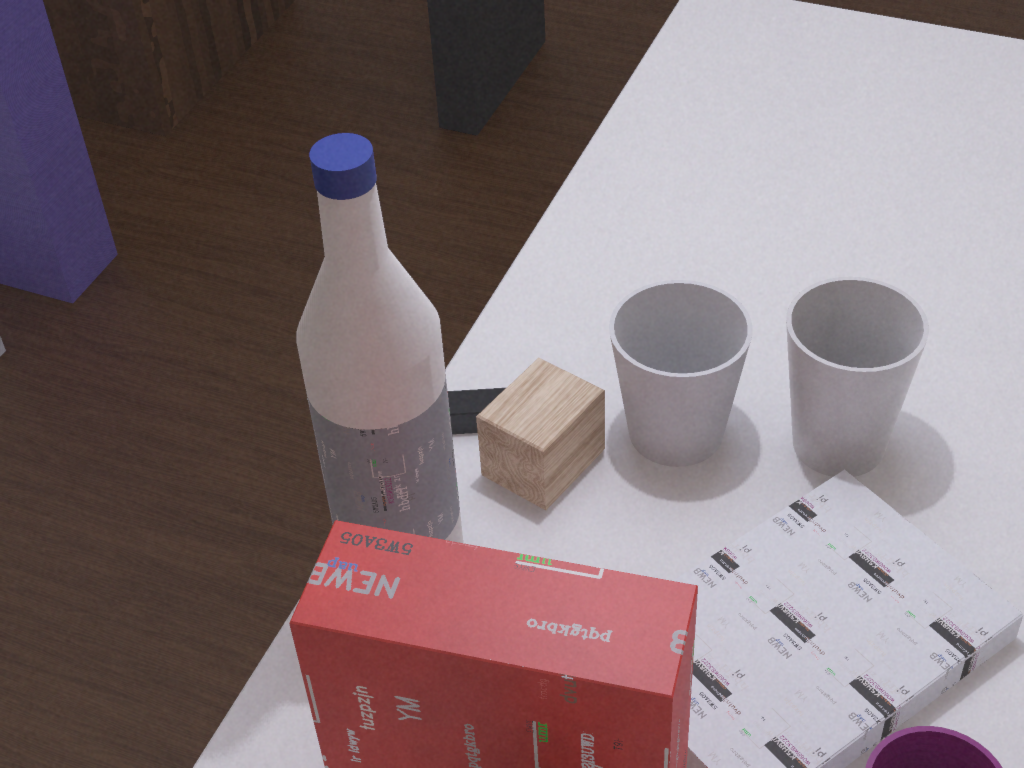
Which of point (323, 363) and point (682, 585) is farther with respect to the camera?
point (323, 363)

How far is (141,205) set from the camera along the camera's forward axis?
2.542 meters

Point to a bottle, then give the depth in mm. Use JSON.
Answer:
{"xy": [374, 363], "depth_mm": 777}

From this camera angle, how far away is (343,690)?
687mm

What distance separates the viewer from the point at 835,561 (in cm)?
89.0

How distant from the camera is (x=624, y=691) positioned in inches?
24.79

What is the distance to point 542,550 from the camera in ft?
3.065

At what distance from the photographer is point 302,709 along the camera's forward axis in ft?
2.826

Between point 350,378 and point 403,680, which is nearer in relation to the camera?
point 403,680

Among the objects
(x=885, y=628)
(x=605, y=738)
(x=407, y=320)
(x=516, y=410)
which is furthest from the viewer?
(x=516, y=410)

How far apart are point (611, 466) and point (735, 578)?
0.428ft

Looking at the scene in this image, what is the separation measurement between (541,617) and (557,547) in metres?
0.281

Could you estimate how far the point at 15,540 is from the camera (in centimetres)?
203.9

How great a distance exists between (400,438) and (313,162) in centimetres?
16.6

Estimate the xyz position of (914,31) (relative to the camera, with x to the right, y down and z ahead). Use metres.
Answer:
(0.346, -0.303, 1.320)

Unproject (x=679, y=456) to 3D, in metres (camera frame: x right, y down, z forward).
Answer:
(0.106, 0.046, 0.968)

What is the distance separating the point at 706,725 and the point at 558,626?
7.91 inches

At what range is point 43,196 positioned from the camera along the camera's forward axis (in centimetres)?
223.5
